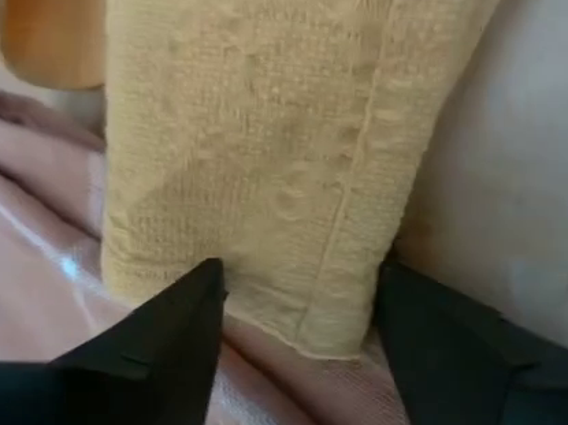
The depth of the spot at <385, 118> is 9cm.
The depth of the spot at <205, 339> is 8cm.
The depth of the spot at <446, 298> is 8cm.
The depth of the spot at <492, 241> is 11cm.
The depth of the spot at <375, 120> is 9cm.
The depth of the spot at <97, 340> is 6cm.
